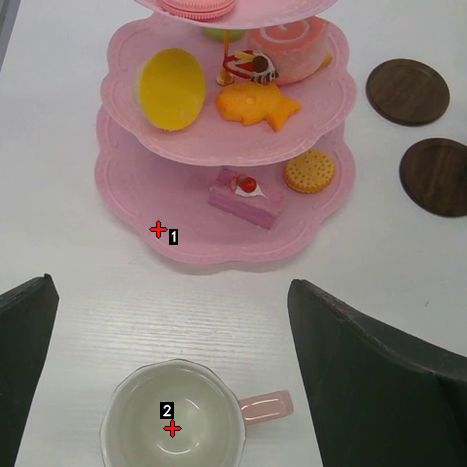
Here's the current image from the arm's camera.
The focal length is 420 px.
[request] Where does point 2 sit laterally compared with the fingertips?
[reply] 0.6 centimeters left
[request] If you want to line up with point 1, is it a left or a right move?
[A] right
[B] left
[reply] [B] left
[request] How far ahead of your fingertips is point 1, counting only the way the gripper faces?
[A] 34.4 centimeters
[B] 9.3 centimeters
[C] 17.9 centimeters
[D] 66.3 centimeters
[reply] [C] 17.9 centimeters
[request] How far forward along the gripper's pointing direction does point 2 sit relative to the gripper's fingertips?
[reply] 0.6 centimeters
